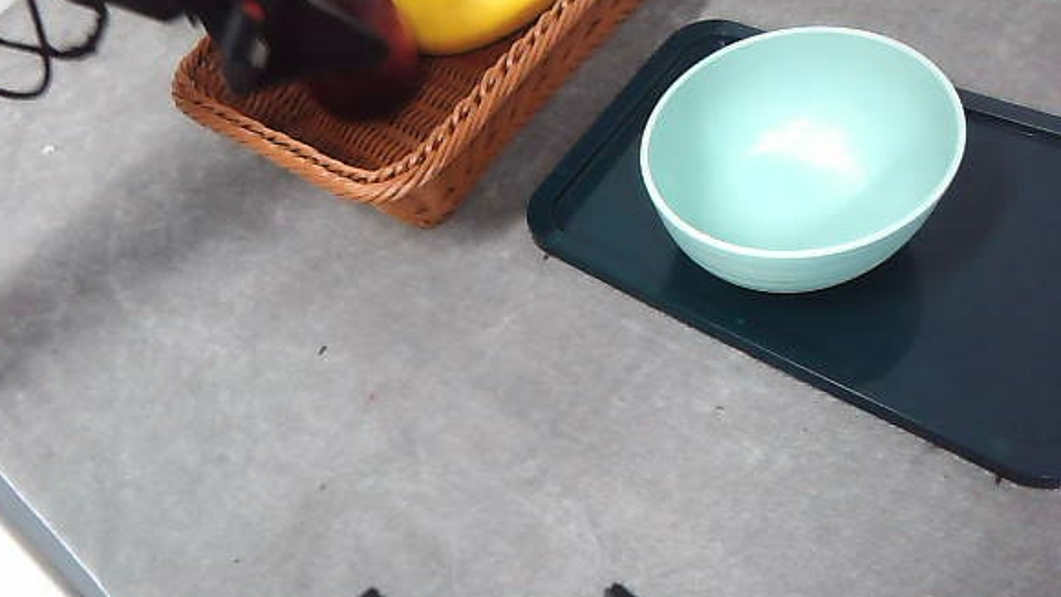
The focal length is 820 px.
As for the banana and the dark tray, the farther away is the banana.
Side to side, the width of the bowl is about 12 centimeters.
